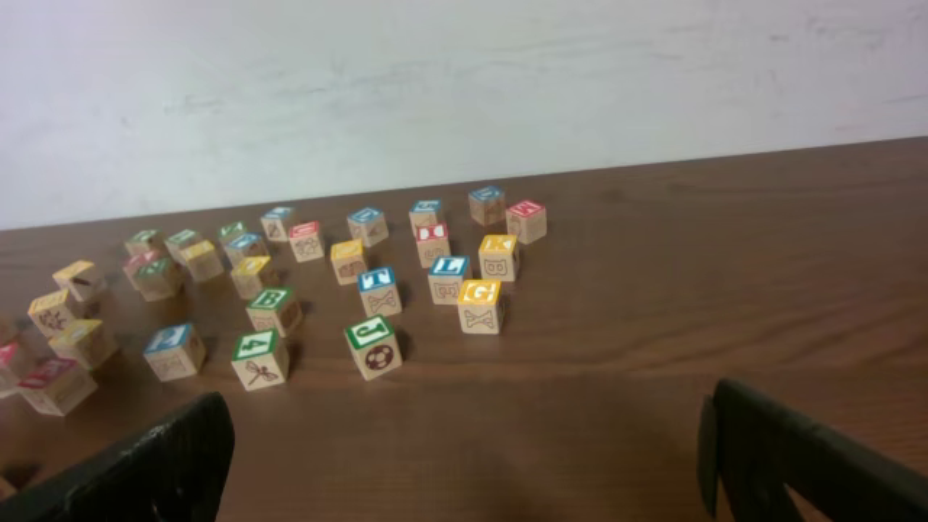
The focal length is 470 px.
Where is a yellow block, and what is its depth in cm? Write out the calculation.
Pixel: (479, 289)
Endpoints: (460, 292), (499, 292)
Span in pixels = 499 - 460 = 39 px
Actual span ~ 3.0 cm
Depth = focal length * actual span / span in pixels = 470 * 3.0 / 39 = 36.2 cm
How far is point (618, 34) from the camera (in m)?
0.515
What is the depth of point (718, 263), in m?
0.393
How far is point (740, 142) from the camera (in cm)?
56.7
